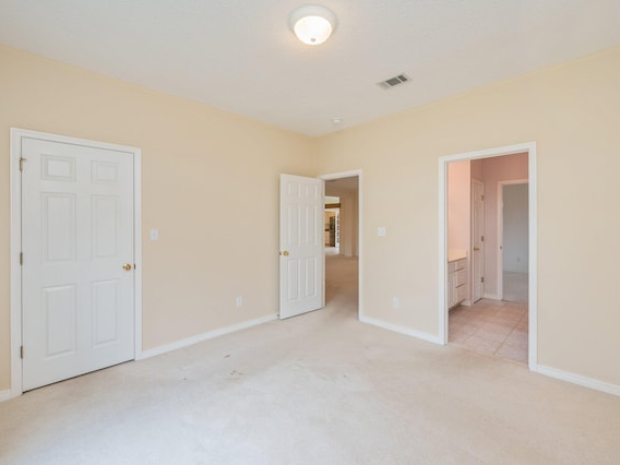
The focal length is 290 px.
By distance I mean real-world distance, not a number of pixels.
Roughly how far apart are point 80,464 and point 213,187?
8.47 feet

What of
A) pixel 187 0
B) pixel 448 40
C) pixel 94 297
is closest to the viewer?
pixel 187 0

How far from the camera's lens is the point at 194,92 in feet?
10.1

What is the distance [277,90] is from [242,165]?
111 centimetres

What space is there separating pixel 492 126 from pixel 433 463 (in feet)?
9.41

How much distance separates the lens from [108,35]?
2.17 metres

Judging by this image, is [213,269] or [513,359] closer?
[513,359]

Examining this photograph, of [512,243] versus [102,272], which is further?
[512,243]

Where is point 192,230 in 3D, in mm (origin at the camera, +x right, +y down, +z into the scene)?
(-1315, -18, 3341)

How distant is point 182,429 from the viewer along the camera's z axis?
1.93m

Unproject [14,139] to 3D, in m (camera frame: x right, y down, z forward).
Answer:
(-2.28, -0.72, 2.34)

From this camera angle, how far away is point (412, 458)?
1658 millimetres

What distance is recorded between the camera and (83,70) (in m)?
2.63

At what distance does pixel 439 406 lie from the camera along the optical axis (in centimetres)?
213

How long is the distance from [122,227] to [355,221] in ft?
32.3

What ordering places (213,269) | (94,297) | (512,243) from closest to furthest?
(94,297)
(213,269)
(512,243)

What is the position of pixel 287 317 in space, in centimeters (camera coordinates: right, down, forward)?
(-31, 120, 417)

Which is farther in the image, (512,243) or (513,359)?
(512,243)

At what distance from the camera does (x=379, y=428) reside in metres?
1.91

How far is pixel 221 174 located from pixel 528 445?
3.59 metres

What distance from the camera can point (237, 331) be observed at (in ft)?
12.1

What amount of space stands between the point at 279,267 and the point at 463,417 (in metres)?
2.72

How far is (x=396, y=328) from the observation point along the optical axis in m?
3.67
